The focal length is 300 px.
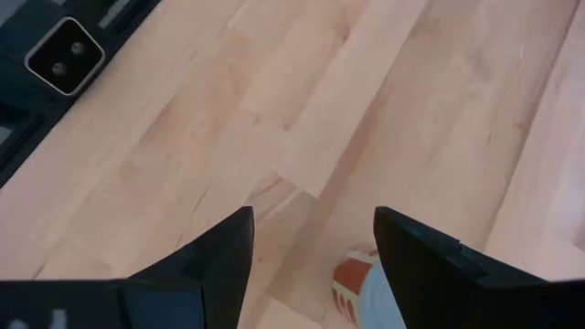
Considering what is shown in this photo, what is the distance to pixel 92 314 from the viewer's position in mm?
35

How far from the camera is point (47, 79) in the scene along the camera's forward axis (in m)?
0.189

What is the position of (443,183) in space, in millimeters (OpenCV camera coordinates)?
(128, 14, 246)

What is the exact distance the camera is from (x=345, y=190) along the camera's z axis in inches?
9.18

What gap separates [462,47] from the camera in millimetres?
276

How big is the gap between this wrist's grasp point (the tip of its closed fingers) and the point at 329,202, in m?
0.123

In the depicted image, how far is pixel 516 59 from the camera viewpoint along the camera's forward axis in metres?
0.281

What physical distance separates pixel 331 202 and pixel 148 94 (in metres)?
0.164

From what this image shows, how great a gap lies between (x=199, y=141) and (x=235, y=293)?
164mm

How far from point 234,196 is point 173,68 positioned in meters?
0.114

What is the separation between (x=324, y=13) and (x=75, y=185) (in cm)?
24.2

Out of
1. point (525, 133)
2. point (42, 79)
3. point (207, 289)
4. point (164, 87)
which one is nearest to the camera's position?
point (207, 289)

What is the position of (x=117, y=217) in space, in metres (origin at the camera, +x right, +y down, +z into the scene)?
(-0.122, 0.036, 0.207)

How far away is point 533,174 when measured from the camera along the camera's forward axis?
25.9cm

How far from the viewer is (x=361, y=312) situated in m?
0.163

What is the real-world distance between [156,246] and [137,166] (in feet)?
0.194

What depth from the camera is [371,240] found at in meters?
0.228

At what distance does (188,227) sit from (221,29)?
163 mm

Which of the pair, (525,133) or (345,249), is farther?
(525,133)

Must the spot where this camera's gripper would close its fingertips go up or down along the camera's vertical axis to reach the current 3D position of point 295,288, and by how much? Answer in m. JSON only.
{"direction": "down", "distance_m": 0.070}

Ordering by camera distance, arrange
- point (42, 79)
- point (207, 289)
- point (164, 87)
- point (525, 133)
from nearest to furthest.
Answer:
point (207, 289), point (42, 79), point (164, 87), point (525, 133)

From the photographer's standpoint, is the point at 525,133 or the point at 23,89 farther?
the point at 525,133

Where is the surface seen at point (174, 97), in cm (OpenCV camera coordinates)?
(-9.0, -5.4, 23.0)

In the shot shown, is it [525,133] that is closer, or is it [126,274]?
[126,274]

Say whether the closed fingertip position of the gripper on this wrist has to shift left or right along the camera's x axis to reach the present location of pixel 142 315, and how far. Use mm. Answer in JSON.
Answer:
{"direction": "left", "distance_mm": 30}

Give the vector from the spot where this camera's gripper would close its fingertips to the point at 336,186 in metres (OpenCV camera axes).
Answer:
(0.026, -0.003, 0.124)

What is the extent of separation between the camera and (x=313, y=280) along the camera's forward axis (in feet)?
0.712
